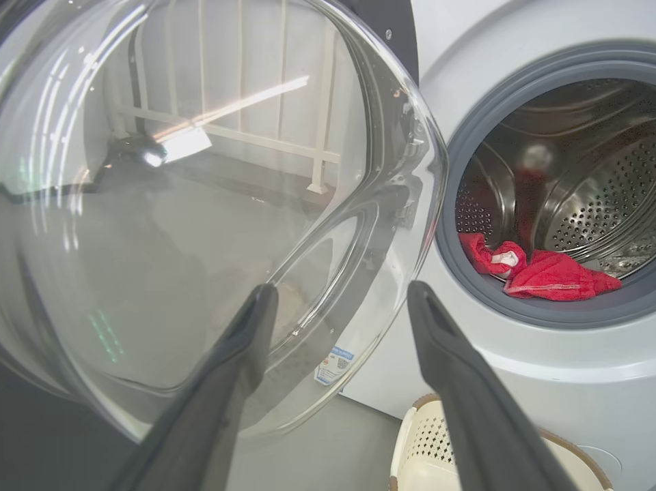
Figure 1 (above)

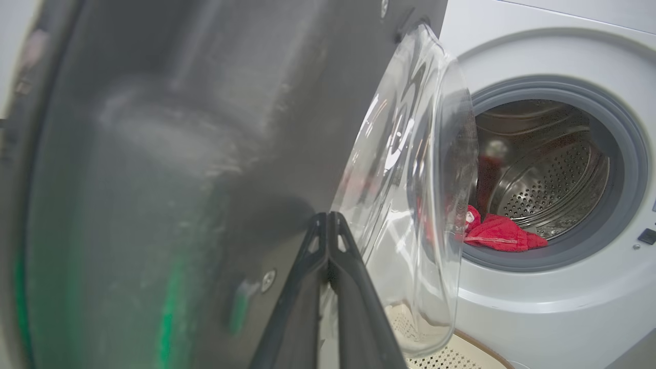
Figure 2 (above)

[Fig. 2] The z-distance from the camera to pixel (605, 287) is 386 millimetres.
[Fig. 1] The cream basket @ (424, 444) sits 536 millimetres from the camera.
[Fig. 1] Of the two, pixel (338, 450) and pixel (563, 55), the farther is pixel (338, 450).
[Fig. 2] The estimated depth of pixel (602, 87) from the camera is 323 millimetres.
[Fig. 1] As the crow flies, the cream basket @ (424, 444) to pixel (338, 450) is 143 millimetres.
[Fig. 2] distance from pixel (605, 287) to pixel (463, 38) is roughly 466 millimetres
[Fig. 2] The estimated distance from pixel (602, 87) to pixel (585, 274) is 299 millimetres.
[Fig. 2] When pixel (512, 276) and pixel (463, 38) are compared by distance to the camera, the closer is pixel (463, 38).
